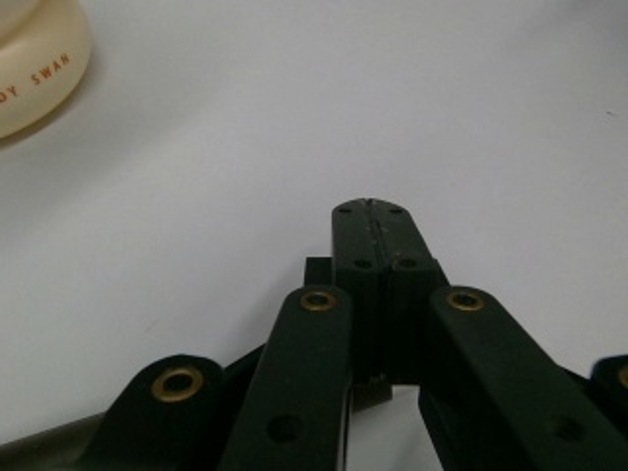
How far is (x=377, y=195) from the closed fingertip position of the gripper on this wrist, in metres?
0.047

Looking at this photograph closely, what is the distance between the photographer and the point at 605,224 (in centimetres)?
14.9

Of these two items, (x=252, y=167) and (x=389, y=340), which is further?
(x=252, y=167)

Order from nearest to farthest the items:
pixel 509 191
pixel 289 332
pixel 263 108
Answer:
pixel 289 332 < pixel 509 191 < pixel 263 108

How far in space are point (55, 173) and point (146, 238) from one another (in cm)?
4.6

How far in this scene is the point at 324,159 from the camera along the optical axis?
16.3cm

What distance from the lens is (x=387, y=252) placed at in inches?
3.26

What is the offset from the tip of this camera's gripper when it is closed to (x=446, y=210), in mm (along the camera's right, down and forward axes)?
(32, -11, 40)

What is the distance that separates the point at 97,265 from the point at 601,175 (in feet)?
0.611

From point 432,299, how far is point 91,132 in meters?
0.152

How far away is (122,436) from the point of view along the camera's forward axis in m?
0.050

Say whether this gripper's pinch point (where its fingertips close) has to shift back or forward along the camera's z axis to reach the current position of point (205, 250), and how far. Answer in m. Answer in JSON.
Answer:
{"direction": "forward", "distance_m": 0.030}

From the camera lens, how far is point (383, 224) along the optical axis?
0.094 meters

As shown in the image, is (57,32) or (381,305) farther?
(57,32)

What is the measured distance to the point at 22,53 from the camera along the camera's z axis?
5.87 inches

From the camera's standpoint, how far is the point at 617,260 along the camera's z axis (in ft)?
0.461

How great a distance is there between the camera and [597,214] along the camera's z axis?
151 mm

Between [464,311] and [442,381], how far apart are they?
0.012 m

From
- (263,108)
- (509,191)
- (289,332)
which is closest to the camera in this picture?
(289,332)

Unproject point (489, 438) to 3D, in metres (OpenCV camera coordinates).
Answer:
(0.022, 0.025, 0.051)

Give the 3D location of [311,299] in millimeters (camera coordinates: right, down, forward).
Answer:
(0, 11, 72)

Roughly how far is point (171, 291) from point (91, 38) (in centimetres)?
12.4

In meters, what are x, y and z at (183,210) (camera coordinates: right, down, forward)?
(-0.044, -0.008, 0.149)

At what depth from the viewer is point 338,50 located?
0.202 metres

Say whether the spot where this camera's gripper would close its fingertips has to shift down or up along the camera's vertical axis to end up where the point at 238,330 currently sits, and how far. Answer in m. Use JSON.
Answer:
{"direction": "down", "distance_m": 0.026}

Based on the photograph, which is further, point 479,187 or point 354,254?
point 479,187
